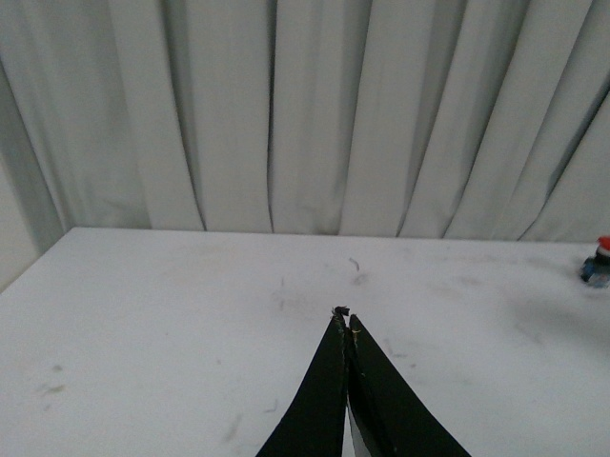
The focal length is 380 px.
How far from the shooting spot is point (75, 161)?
1.962ft

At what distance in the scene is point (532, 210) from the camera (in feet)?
2.119

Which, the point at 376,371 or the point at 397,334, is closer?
the point at 376,371

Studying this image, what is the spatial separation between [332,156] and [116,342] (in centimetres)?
39.5

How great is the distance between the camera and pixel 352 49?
500mm

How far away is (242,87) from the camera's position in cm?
52.3

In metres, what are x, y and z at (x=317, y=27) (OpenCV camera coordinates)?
(0.016, -0.262, 0.477)

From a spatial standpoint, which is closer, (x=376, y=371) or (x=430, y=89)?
(x=376, y=371)

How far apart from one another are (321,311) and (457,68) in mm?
376

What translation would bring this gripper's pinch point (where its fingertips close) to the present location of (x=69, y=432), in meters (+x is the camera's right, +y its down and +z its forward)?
(-0.238, 0.172, 0.263)

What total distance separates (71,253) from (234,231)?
10.64 inches

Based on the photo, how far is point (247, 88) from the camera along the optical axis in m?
0.524

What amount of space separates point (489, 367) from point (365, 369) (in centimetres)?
44.9

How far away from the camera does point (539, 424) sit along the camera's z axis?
1.286 ft

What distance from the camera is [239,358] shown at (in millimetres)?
451

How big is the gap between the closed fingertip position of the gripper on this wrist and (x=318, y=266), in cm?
51.3

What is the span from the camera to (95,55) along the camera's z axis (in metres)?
0.510

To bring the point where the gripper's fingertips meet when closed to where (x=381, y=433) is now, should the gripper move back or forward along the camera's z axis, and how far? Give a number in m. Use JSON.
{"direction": "back", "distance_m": 0.038}

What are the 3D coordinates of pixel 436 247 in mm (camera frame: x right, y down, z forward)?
(234, 23, 679)

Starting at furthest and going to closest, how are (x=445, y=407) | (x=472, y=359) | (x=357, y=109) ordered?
(x=357, y=109) > (x=472, y=359) > (x=445, y=407)

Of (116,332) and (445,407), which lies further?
(116,332)

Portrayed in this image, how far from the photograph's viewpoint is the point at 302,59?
500 mm

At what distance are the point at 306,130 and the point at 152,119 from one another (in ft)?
0.730

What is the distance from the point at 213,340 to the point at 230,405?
99 mm

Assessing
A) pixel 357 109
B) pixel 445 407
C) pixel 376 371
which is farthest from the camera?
pixel 357 109

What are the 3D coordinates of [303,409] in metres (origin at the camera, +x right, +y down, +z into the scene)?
(0.000, 0.031, 0.066)

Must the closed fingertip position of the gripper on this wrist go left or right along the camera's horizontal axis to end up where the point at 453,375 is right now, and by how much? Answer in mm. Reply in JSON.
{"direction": "right", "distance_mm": 163}
